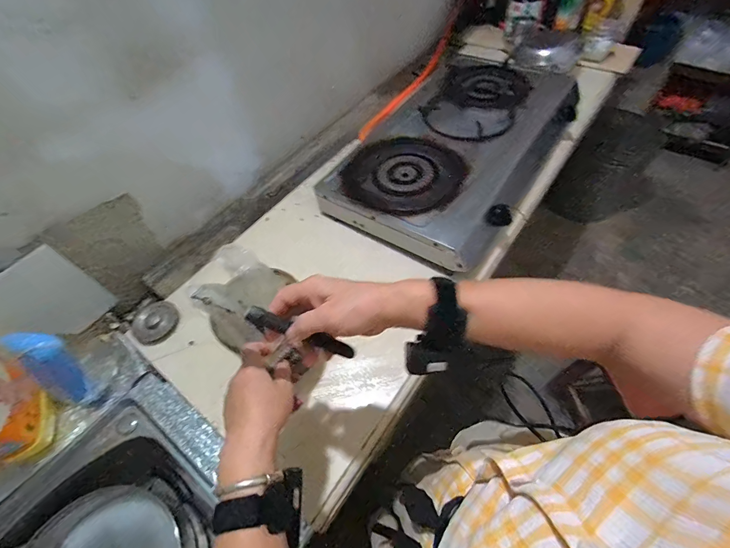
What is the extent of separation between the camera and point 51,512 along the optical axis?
2.003ft

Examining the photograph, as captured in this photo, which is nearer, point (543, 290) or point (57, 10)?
point (543, 290)

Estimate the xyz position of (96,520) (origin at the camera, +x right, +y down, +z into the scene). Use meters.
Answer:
(-0.513, 0.470, 0.638)

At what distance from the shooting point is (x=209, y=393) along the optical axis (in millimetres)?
575

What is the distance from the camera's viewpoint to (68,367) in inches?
22.71

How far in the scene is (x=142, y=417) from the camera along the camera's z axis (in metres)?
0.641

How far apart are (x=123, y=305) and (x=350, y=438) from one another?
2.047 feet

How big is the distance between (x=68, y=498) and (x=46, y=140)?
64.5 centimetres

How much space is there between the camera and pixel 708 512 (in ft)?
0.501

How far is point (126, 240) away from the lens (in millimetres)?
692

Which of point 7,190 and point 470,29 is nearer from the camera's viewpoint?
point 7,190

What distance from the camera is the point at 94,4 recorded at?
0.500m

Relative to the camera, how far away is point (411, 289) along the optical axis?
11.97 inches

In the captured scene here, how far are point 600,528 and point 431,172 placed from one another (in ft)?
2.189

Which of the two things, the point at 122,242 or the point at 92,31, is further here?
the point at 122,242

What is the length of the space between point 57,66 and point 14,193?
209 mm

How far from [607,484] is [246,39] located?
1.013 meters

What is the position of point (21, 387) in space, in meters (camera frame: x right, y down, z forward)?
(-0.592, 0.195, 0.577)

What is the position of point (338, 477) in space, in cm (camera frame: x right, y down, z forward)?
(-3.9, 29.5, 48.4)

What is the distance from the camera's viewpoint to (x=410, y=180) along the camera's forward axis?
734 mm

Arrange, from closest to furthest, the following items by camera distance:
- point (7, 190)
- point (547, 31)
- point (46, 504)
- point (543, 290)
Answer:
point (543, 290)
point (7, 190)
point (46, 504)
point (547, 31)

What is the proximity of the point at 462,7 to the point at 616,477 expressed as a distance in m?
1.670

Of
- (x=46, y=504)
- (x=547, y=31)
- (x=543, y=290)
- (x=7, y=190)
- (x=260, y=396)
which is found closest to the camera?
(x=543, y=290)
